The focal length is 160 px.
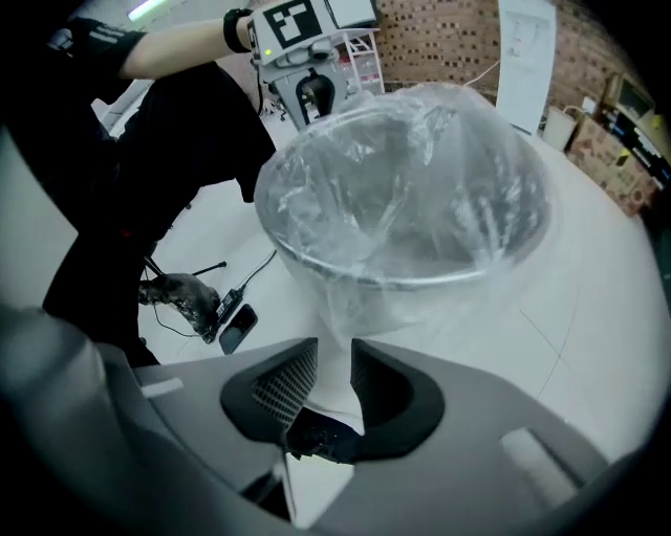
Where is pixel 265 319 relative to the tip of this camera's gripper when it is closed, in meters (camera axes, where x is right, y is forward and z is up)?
(-0.190, 0.304, -0.109)

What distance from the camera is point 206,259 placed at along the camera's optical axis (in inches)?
25.22

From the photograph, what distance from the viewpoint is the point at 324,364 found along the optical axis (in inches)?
12.75

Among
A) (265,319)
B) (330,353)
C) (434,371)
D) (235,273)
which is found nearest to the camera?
(434,371)

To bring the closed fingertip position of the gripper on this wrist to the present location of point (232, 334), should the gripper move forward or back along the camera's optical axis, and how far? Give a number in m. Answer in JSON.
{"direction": "forward", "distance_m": 0.315}

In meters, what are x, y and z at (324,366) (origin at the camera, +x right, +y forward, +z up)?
(-0.025, 0.322, -0.239)

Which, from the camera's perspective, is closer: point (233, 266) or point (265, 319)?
point (265, 319)

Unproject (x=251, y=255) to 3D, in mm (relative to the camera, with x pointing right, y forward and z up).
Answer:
(-304, 529, 24)

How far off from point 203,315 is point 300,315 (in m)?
0.330

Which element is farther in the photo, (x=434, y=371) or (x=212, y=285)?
(x=212, y=285)

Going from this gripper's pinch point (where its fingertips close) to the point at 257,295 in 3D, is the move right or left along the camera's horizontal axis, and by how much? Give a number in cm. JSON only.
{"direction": "left", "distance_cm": 23.4}

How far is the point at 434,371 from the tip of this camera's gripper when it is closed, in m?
0.072

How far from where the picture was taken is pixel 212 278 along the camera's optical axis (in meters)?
0.565

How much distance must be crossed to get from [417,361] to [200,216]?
1327 millimetres

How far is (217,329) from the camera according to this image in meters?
0.442

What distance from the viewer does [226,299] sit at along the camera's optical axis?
45.3 centimetres

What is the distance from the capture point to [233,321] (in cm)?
43.7

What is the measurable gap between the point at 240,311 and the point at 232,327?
2.42 inches

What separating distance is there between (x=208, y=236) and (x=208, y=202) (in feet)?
1.413

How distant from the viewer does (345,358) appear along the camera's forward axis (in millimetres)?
317

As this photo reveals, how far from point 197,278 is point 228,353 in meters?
0.267

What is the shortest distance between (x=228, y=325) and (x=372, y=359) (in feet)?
1.775

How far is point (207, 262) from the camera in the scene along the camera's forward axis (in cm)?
62.6

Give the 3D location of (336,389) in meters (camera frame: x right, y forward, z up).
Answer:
(0.001, 0.296, -0.284)

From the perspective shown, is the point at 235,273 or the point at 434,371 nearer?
the point at 434,371

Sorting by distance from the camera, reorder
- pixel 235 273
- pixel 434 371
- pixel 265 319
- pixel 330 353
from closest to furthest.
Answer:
pixel 434 371, pixel 330 353, pixel 265 319, pixel 235 273

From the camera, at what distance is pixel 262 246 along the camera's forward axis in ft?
1.728
